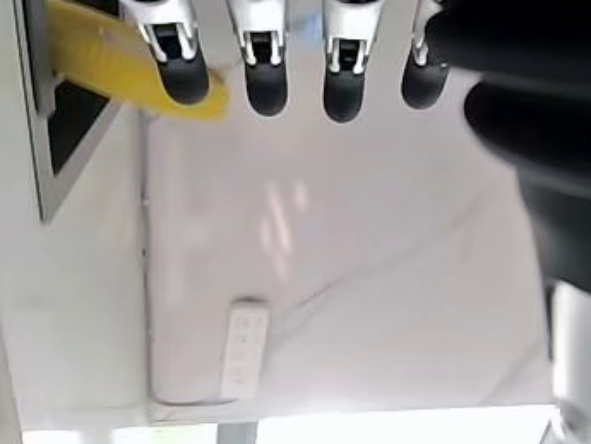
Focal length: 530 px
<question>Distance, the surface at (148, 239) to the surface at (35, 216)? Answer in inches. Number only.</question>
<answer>21.2</answer>
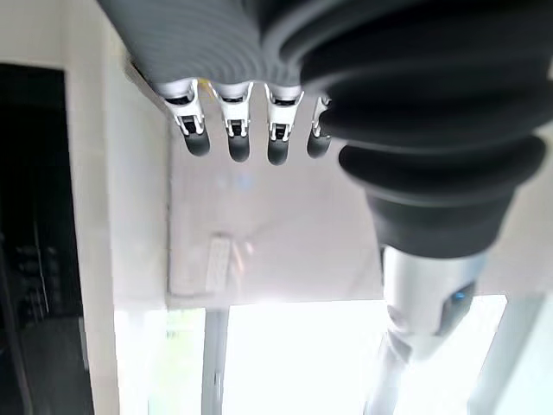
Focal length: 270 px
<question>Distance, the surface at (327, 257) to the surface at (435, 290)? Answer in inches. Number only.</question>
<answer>40.0</answer>
